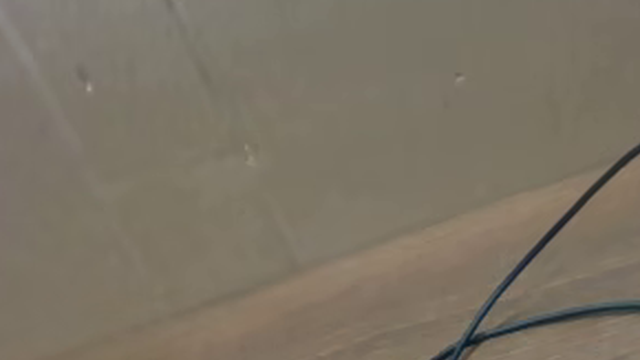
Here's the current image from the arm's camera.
Input: Measure the straight-line distance from point 93,102 to point 451,330. (Unit: inches)
Output: 14.4 inches.
Input: How far off is point 23,118 from whoever took this picture? (Unit: inches)
Output: 25.6 inches.
Input: Which object, point 93,102 or point 451,330, has more distance to the camera?
Output: Point 93,102.
Input: Say the depth of point 29,91. (Unit: inches)
Output: 25.2 inches.
Input: Tell me the distance between the camera and point 177,279. (Unit: inches)
Output: 26.9 inches.
Input: What depth would a depth sensor at the camera report for point 5,266? (Unit: inches)
Output: 27.7 inches.
Input: Estimate how far from the lens point 190,283 is. (Unit: inches)
Output: 26.9 inches.
